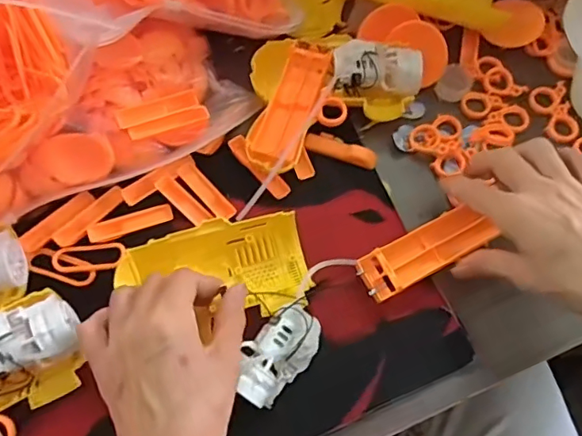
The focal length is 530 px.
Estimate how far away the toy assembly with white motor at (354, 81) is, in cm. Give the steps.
Edges: (250, 80), (422, 80)
Physical size ≈ 14.0 cm
Size in pixels = 422 − 250 = 172 px
Distance = focal length × physical size / size in pixels = 530 × 14.0 / 172 = 43.1 cm
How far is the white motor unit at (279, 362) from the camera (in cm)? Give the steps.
Edges: (311, 315), (238, 394)
Physical size ≈ 7.1 cm
Size in pixels = √((311 − 238)² + (394 − 315)²) = 108 px
Distance = focal length × physical size / size in pixels = 530 × 7.1 / 108 = 34.8 cm
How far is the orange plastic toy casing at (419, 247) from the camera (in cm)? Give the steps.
Edges: (364, 284), (486, 217)
Physical size ≈ 10.1 cm
Size in pixels = √((486 − 364)² + (284 − 217)²) = 139 px
Distance = focal length × physical size / size in pixels = 530 × 10.1 / 139 = 38.5 cm
